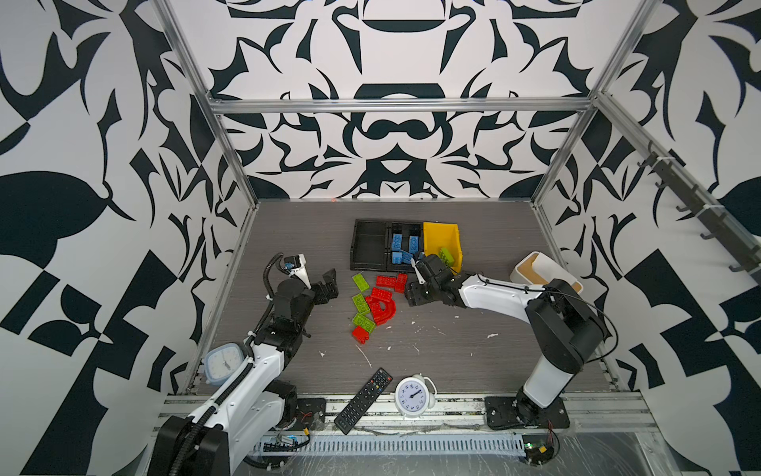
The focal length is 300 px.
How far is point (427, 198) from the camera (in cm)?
128.7
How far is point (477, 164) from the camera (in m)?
1.17
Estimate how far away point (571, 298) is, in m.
0.50
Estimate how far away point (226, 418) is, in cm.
43.8
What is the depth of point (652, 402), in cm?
76.6
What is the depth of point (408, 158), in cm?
113.7
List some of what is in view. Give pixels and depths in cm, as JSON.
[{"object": "red lego brick", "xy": [385, 281], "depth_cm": 98.1}, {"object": "white alarm clock", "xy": [414, 396], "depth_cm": 75.7}, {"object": "white cable duct", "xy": [511, 442], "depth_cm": 72.3}, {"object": "red lego brick on arch", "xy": [381, 294], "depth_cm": 93.3}, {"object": "black remote control", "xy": [366, 399], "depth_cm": 76.6}, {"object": "red lego arch piece", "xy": [383, 307], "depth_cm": 94.1}]
